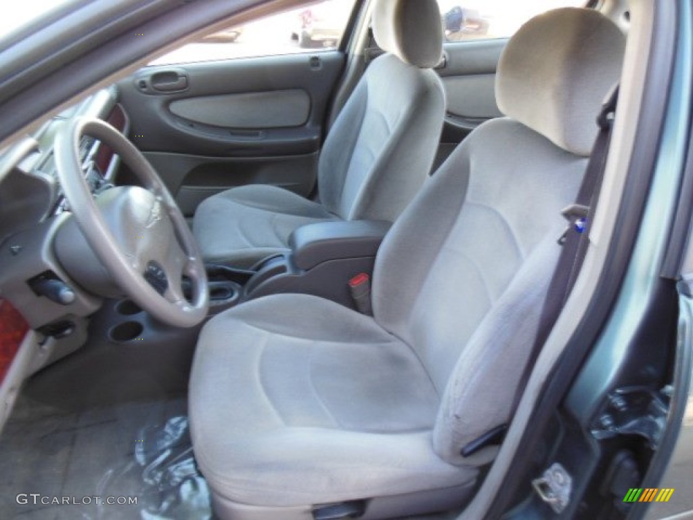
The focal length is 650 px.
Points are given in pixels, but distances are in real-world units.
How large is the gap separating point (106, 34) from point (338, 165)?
1551mm

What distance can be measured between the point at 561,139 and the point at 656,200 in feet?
0.79

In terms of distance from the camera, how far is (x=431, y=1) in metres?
1.63

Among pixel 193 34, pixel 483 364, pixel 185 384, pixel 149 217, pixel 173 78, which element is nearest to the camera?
pixel 193 34

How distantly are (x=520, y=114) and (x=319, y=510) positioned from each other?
823 mm

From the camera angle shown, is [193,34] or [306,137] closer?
[193,34]

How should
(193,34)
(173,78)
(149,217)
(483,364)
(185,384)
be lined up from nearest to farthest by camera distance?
(193,34) < (483,364) < (149,217) < (185,384) < (173,78)

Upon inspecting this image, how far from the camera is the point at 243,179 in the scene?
2756 millimetres

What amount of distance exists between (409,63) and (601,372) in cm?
111

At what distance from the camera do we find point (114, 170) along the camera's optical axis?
2020 mm

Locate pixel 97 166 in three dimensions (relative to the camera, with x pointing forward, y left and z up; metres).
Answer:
(1.90, 0.73, 0.27)

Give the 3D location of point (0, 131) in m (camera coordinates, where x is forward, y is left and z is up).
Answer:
(0.72, 0.38, 0.14)

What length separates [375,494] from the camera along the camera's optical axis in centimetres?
118

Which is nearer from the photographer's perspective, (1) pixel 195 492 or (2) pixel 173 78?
(1) pixel 195 492

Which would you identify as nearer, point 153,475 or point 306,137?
point 153,475

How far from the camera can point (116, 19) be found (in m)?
0.71

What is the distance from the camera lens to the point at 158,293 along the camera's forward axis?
1344 mm

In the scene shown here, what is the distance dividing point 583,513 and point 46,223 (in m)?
1.16

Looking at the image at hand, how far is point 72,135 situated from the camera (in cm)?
125

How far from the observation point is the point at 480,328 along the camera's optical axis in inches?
44.3

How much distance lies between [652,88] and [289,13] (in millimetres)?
496

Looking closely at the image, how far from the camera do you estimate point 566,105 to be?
1056mm

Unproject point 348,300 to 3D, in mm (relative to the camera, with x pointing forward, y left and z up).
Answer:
(1794, -6, -112)
